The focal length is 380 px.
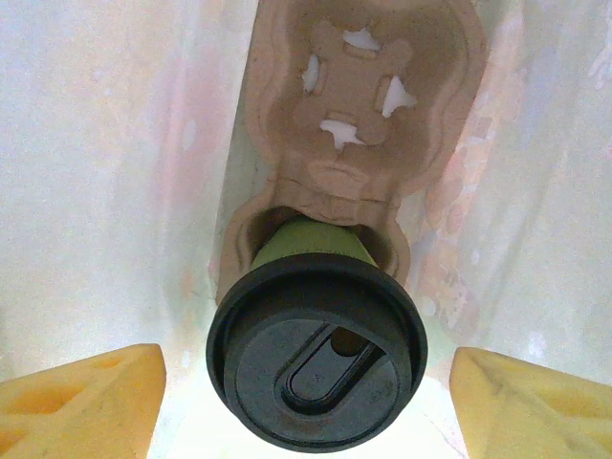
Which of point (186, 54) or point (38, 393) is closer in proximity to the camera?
point (38, 393)

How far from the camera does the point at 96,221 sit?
0.25 m

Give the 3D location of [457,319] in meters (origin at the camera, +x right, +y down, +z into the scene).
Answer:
(0.113, 0.066, 0.275)

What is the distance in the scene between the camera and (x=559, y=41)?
0.688 feet

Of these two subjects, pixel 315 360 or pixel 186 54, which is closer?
pixel 315 360

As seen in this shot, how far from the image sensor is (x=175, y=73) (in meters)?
0.22

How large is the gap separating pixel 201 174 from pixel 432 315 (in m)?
0.19

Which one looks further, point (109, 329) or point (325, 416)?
point (109, 329)

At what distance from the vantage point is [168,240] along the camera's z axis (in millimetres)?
255

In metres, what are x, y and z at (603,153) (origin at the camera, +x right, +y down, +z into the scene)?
(0.186, -0.047, 0.231)

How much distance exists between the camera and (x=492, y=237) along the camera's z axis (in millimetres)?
250

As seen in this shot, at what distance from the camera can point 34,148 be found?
235mm

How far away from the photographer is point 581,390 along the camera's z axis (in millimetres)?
70

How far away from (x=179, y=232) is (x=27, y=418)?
199mm

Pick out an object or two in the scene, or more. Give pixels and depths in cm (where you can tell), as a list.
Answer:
- cup holder (358, 115): 21.7 cm
- takeout coffee (316, 368)

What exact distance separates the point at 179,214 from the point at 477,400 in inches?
8.33

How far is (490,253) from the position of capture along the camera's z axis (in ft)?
0.84

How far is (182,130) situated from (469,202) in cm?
18.6
